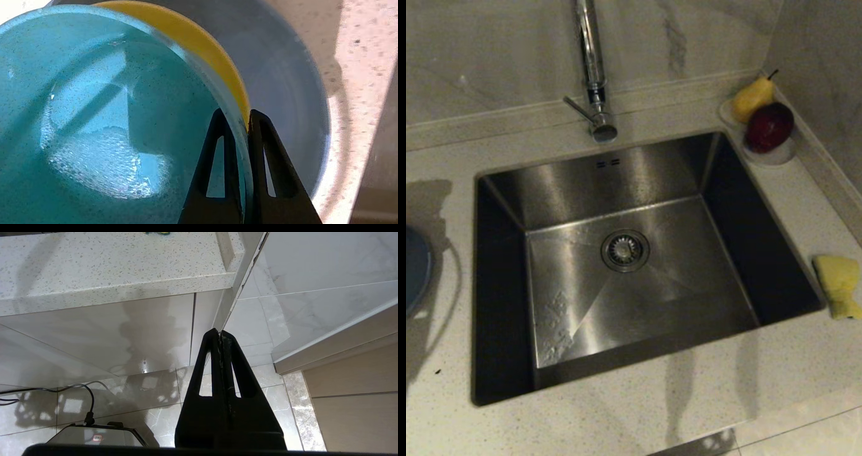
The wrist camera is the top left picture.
<question>What's the depth of the teal bowl near 67,140 in this frame?</question>
<answer>167 mm</answer>
<question>What depth does the camera see the surface at 11,153 at?</question>
<answer>150 mm</answer>
<question>For this image, determine the depth of the surface at 4,14.</question>
<answer>171 mm</answer>
<question>Can you tell how far the surface at 348,35 is from the camera?</question>
<answer>178 mm</answer>
